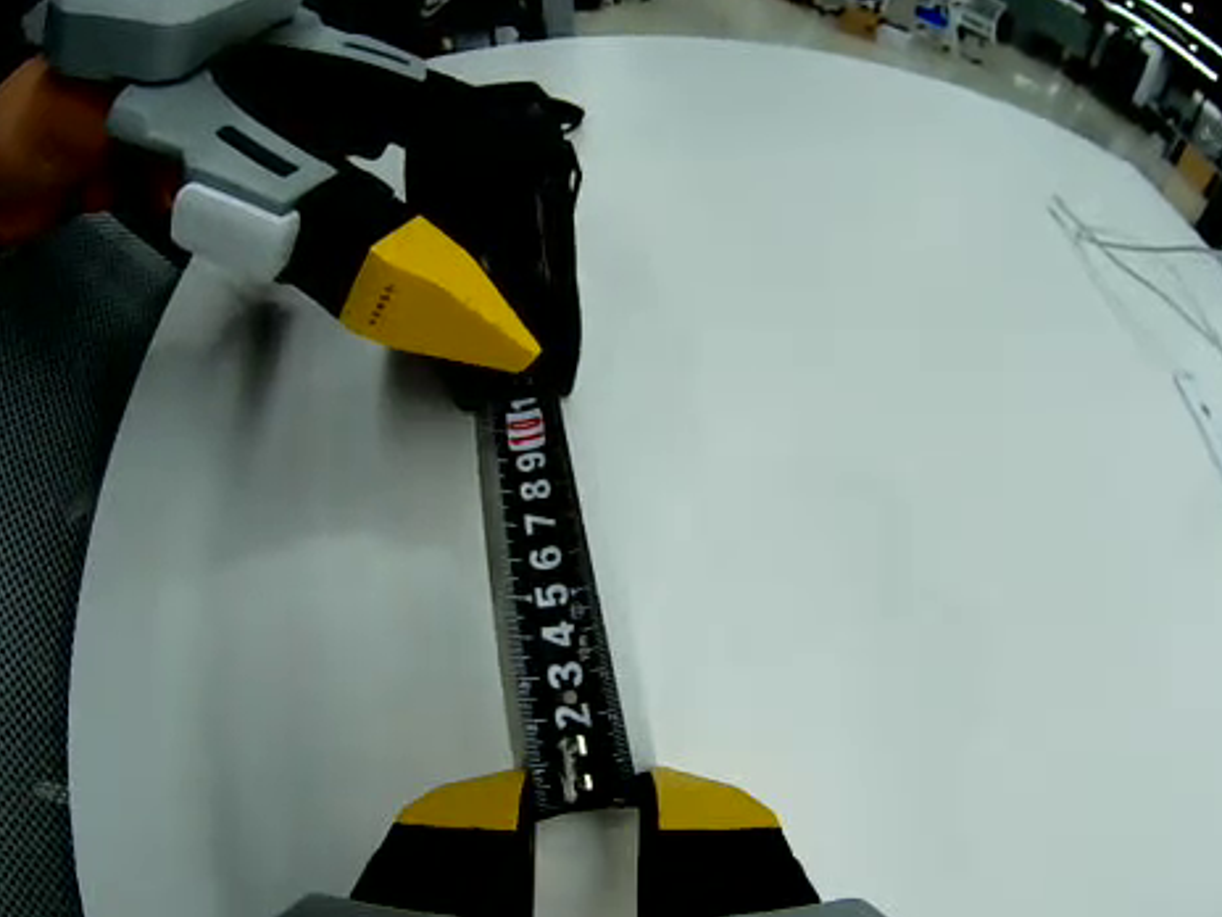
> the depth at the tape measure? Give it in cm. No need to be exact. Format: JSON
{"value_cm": 12}
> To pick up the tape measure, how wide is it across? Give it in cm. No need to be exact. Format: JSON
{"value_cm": 2}
